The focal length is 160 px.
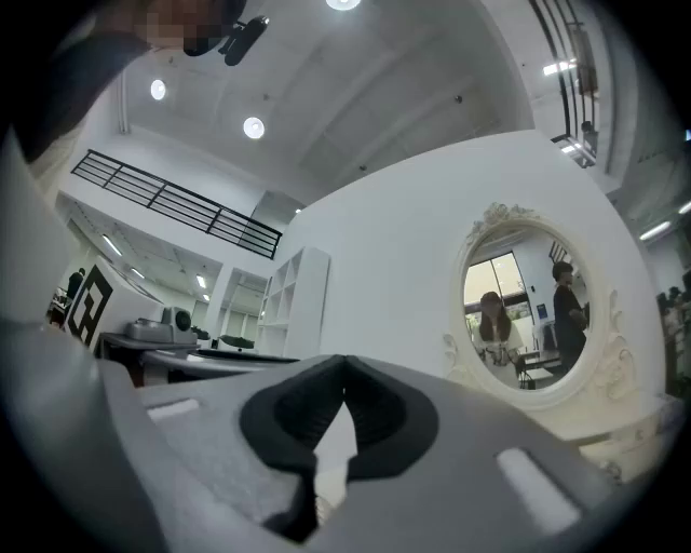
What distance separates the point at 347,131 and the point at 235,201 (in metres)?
3.44

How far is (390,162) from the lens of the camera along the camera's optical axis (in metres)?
4.02

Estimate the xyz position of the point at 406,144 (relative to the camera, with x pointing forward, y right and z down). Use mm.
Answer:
(3526, 1610, -3555)

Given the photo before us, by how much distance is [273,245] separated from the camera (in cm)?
363.7

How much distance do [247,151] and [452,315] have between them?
17.729 ft

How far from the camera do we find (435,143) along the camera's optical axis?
330.9cm

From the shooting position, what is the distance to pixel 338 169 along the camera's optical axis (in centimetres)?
434.8

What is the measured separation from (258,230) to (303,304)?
3.33m

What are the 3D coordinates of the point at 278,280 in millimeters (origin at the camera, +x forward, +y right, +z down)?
(1635, -719, 41)

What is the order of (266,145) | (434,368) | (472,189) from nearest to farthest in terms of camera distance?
1. (434,368)
2. (472,189)
3. (266,145)

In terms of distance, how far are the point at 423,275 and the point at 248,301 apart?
5.29m

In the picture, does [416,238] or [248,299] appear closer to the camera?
[416,238]

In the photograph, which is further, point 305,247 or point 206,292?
point 206,292

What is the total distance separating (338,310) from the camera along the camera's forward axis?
1.11m

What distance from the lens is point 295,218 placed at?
336.0 cm

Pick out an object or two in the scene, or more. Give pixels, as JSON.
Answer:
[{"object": "mirror", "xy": [528, 298]}]

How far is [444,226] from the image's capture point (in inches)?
28.49

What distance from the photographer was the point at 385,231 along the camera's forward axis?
1044 mm
